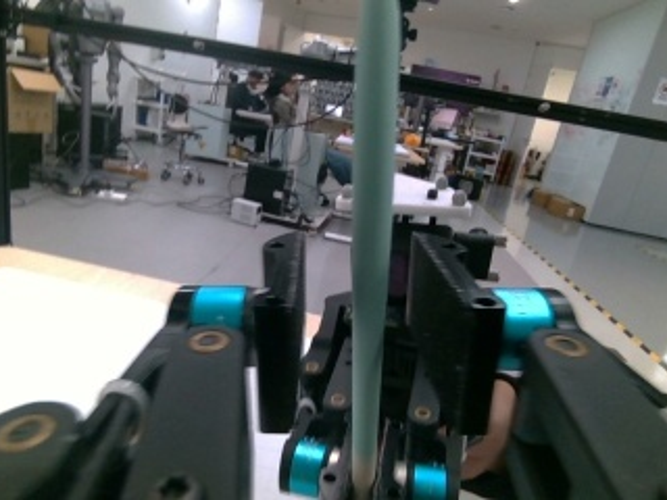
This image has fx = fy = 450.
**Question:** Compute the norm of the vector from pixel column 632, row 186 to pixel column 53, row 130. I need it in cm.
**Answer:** About 598.2 centimetres, straight-line.

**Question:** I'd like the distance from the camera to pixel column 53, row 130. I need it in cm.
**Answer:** It's 301.2 centimetres away.

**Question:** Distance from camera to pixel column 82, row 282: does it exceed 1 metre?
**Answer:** no

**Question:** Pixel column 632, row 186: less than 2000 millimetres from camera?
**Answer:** no

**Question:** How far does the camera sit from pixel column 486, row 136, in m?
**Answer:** Roughly 6.061 metres.

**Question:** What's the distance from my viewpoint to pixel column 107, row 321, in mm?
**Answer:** About 489 millimetres from the camera.

